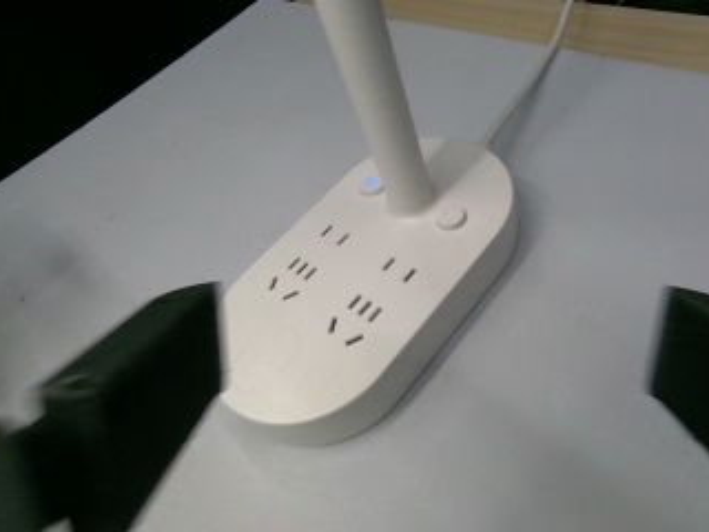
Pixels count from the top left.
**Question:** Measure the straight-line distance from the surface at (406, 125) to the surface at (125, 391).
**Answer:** 0.166m

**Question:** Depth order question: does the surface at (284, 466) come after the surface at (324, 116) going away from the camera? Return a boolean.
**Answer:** False

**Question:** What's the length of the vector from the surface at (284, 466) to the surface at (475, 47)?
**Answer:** 0.321m

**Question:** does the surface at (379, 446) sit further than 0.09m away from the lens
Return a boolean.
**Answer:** True

